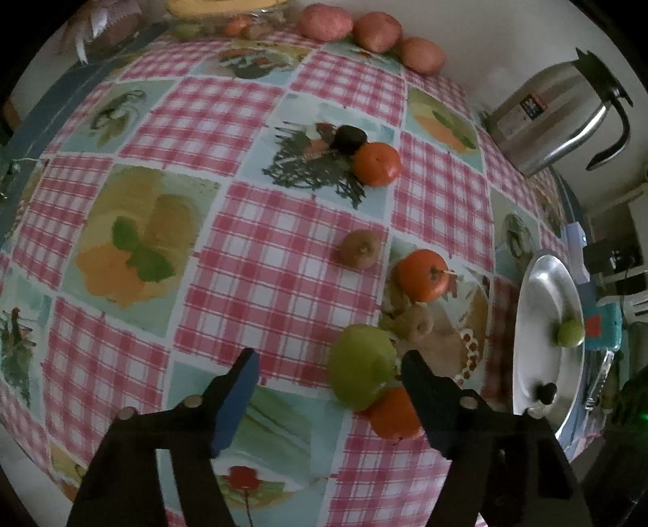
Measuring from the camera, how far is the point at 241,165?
0.538 feet

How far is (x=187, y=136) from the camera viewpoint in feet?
0.514

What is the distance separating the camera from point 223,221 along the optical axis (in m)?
0.154

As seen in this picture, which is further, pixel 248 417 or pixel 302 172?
pixel 302 172

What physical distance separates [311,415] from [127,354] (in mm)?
128

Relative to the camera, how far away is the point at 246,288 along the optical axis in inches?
5.89

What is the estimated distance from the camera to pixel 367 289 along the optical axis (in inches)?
6.69

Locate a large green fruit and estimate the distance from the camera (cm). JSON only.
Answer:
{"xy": [361, 367], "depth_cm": 12.7}

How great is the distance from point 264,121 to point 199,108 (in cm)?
6.9

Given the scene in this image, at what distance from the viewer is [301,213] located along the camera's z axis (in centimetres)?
16.9

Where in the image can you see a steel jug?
(559, 118)

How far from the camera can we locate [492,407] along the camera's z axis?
181 millimetres

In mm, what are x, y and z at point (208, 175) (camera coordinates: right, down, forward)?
(-89, -81, 156)

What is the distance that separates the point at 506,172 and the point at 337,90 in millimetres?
250

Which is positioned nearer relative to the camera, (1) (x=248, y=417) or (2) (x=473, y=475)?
(2) (x=473, y=475)

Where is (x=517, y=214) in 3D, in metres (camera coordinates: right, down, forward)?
(0.243, -0.091, 0.243)

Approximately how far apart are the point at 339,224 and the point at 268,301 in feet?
0.240

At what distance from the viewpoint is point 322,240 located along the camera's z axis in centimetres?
16.8

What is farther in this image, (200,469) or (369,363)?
(369,363)
